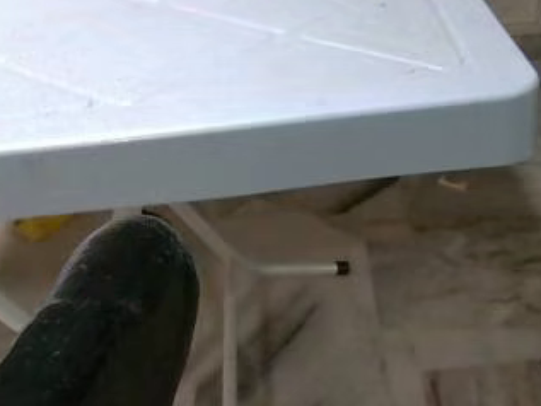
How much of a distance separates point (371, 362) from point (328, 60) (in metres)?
0.82

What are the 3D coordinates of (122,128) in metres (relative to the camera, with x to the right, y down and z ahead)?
(-0.068, -0.034, 0.341)

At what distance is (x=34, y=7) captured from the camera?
19.05 inches

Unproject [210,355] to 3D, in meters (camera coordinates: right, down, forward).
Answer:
(-0.097, 0.257, 1.183)

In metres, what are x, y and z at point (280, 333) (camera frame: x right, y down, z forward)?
(0.020, 0.225, 1.197)

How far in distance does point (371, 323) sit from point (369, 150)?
0.88 meters

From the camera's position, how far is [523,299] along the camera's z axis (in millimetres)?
1178

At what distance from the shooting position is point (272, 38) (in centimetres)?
41.2

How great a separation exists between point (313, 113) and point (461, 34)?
0.378 ft

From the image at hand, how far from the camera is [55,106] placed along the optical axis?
1.197 feet

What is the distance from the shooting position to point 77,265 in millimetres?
90

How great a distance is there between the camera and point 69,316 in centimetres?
7.6

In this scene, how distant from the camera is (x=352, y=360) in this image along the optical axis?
1.13 m

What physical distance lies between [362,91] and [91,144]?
0.13 metres

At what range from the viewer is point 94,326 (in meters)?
0.07

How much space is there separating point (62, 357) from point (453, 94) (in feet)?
0.98

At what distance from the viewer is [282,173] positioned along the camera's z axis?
1.160 ft
